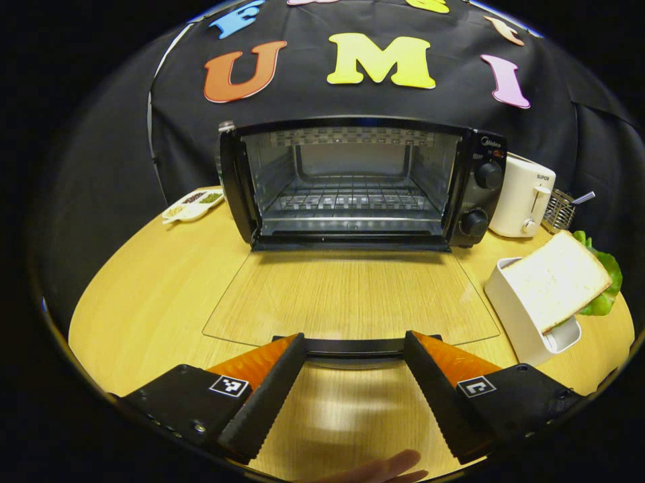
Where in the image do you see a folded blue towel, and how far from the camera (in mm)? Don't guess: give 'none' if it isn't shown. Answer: none
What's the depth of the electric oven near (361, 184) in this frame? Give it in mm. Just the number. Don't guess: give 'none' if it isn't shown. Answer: 379
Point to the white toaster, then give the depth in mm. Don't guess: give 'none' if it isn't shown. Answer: (523, 204), 217 mm
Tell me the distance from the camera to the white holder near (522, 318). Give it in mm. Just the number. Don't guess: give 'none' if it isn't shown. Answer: 116
